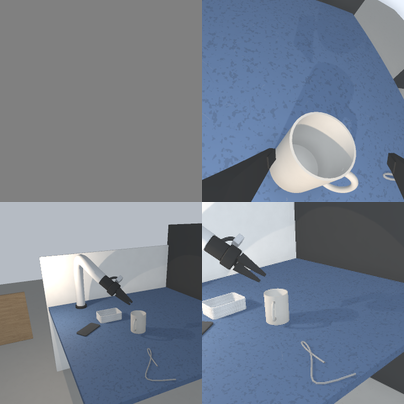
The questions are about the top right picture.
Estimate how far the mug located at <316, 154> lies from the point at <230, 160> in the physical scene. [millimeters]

143mm

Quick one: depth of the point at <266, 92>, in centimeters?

35.0cm

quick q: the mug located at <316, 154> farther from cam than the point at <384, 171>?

no

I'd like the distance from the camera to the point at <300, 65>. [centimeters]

43.1cm

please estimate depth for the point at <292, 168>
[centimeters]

19.0cm

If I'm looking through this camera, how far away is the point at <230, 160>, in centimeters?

25.2cm

